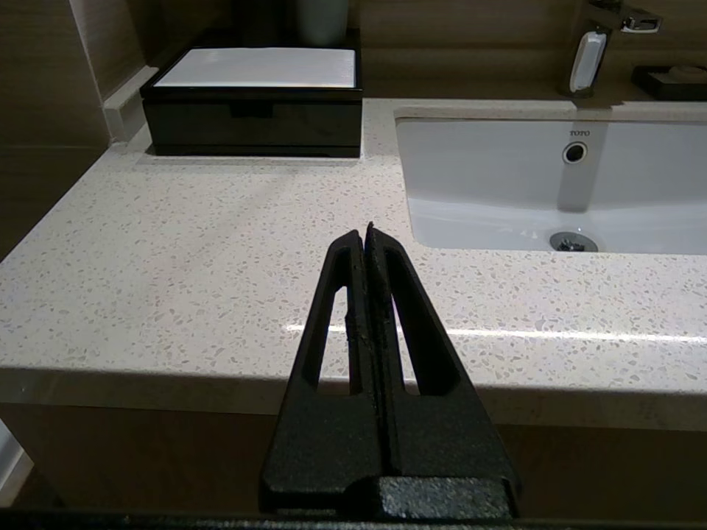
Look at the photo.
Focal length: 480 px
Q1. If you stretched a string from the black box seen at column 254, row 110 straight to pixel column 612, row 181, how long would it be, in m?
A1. 0.499 m

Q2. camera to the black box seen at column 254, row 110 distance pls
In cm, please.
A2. 46.8 cm

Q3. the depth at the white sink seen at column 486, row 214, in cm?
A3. 69.0 cm

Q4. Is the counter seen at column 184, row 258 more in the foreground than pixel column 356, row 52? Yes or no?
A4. yes

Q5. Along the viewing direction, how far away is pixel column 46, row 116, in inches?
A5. 19.6 in

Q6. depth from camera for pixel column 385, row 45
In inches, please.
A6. 27.1 in

